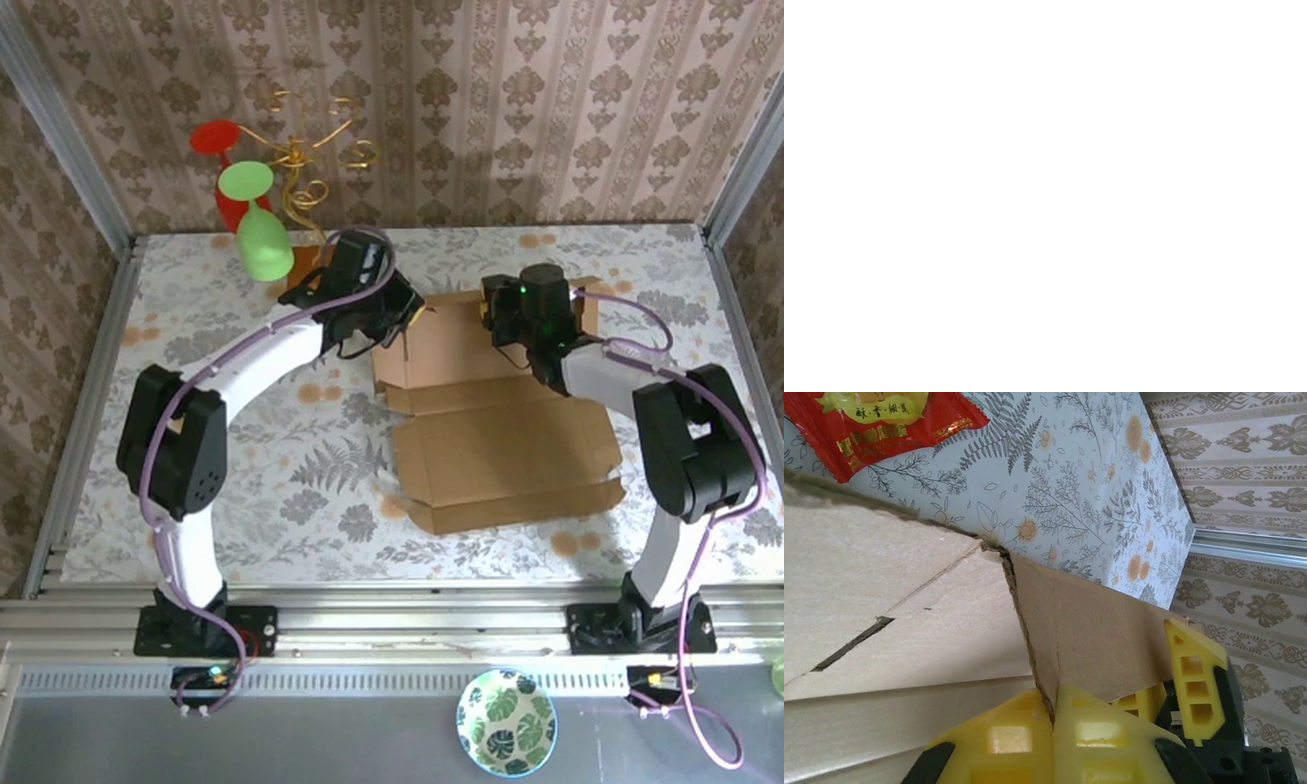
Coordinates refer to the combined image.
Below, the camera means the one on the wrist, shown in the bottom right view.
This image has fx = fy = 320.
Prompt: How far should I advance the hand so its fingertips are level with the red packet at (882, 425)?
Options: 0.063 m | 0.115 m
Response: 0.115 m

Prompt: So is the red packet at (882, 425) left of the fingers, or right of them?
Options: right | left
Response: left

